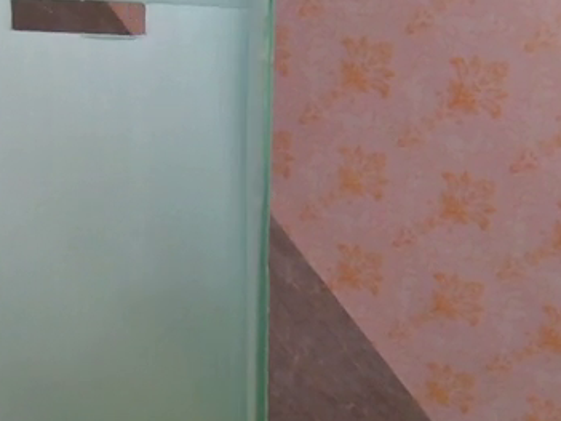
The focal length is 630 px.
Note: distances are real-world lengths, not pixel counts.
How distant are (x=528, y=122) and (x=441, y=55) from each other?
87 millimetres

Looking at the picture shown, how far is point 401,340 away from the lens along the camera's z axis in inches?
23.92

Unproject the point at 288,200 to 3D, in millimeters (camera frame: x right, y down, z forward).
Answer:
(7, -9, 615)

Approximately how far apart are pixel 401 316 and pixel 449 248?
0.085m

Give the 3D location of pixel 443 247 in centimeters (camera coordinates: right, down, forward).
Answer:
(14.6, 3.3, 56.3)

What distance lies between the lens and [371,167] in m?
0.569

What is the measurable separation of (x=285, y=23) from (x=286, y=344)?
11.11 inches

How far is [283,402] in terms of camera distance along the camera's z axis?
0.489m

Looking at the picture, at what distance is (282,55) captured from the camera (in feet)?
1.882

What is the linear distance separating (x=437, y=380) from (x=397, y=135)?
9.51 inches

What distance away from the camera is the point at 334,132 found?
0.574 metres

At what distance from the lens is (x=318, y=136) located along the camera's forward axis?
22.93 inches

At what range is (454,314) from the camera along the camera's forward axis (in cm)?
57.7

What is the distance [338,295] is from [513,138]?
22.3 cm

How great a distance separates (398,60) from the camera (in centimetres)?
53.2

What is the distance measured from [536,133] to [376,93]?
13.4 centimetres

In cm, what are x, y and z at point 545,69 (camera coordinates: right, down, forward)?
(20.2, -10.7, 48.6)

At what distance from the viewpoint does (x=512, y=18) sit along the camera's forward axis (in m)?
0.487
